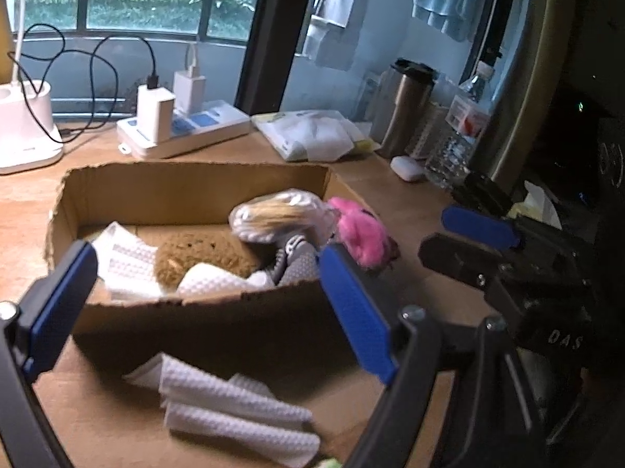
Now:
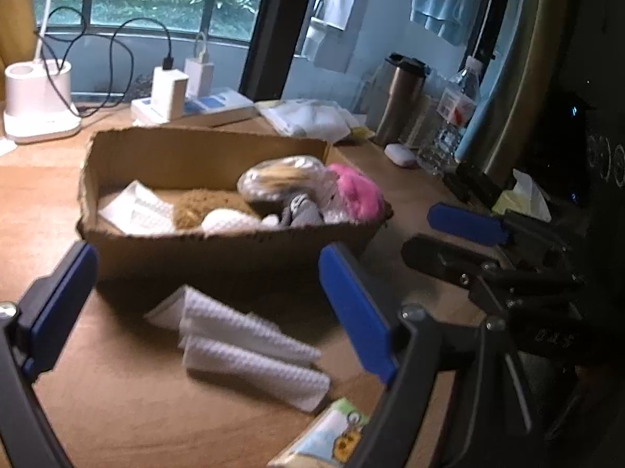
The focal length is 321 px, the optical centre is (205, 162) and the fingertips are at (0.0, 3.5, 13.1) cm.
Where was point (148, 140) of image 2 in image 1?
[128, 176]
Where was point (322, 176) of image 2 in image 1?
[321, 213]
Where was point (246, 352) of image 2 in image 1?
[230, 418]
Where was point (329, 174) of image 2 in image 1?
[329, 211]
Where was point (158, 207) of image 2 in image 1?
[140, 253]
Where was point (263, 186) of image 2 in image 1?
[255, 227]
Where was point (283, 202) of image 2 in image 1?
[277, 243]
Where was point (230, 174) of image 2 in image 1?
[221, 206]
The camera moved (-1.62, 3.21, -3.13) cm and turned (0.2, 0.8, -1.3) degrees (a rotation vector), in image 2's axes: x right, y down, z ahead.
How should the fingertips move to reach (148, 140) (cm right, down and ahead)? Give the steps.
Match in image 1: (128, 176)
Lens distortion: small
Corrected for the turn = (128, 176) rotated by (-0.2, -0.8, 1.3) degrees = (123, 175)
Disparity in y = 175 - 140 = 35 px
Pixels from centre = 175 - 162 = 13 px
Depth = (focal length * move down - pixels from centre * move ahead) / disparity = (321 * 3.21 - 13 * (-3.13)) / 35 = (1030.41 - (-40.69)) / 35 = 1071.1 / 35 = 30.6 cm
Right of the camera = (x - centre x) * depth / focal length = (148 - 205) * 30.6 / 321 = -5.4 cm
Down from the camera = (y - centre y) * depth / focal length = (140 - 162) * 30.6 / 321 = -2.1 cm
Offset = (right, down, depth) - fingertips = (-5.4, -2.1, 30.6) - (0.0, 3.5, 13.1) = (-5.4, -5.6, 17.5) cm
Between the fingers? no
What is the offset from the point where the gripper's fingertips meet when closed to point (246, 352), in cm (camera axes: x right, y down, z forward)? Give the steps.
Match in image 1: (230, 418)
Lens distortion: too large to triangulate
Estimated depth ≈ 17.3 cm
Right of the camera ≈ 2.5 cm
Down from the camera ≈ 11.9 cm
Offset = (right, down, depth) - fingertips = (2.5, 11.9, 17.3) - (0.0, 3.5, 13.1) = (2.5, 8.4, 4.2) cm
Between the fingers? no
